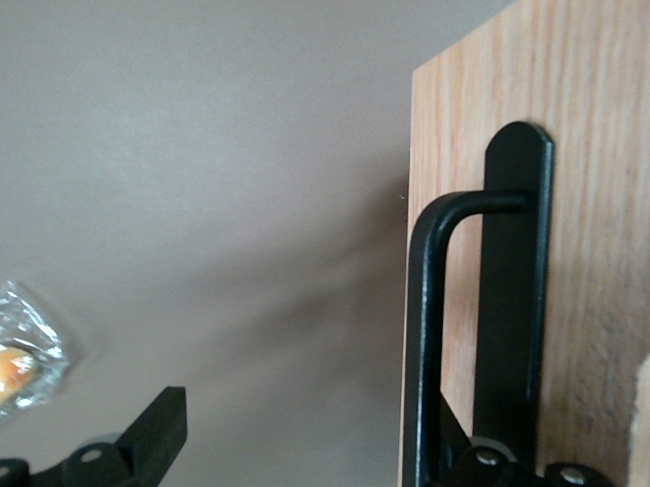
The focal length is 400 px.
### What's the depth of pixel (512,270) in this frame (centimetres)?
12.9 cm

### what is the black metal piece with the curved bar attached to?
it's attached to the light wooden panel.

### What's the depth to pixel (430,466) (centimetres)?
11.4 cm

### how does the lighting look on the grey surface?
it's fairly dim and uneven, with soft dark shadows across the middle.

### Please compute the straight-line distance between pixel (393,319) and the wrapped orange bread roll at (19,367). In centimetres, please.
32.0 cm

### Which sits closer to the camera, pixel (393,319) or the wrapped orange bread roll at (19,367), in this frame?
The wrapped orange bread roll at (19,367)

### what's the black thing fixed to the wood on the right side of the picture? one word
handle

